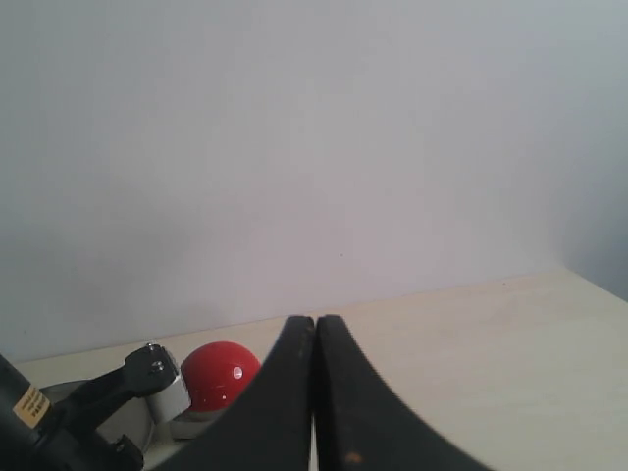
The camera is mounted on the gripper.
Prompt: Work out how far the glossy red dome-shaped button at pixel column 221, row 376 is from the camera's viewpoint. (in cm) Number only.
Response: 47.3

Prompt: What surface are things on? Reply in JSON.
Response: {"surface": "pale wooden tabletop"}

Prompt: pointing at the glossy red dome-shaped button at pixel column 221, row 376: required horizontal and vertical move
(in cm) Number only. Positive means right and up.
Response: -8.5, -23.9

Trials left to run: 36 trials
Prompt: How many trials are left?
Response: There are 36 trials left.

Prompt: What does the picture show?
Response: A dark robot gripper is over a pale wooden surface with a red dome-shaped object on a grey base, in front of a plain light wall.

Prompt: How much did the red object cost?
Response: I can't tell its price from the photo.

